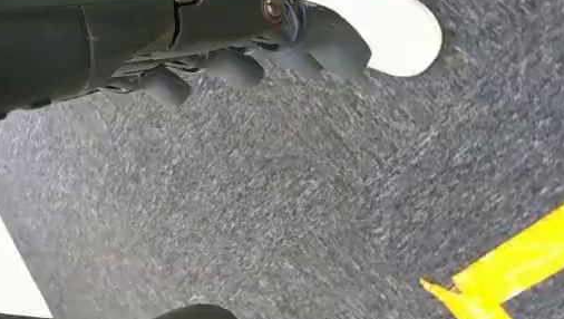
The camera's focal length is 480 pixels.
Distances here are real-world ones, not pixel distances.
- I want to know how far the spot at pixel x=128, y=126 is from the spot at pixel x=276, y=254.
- 43.1 cm or so.
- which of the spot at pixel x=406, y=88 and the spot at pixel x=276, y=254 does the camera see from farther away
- The spot at pixel x=276, y=254 is more distant.
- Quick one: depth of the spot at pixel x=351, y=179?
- 72.9 cm, roughly.
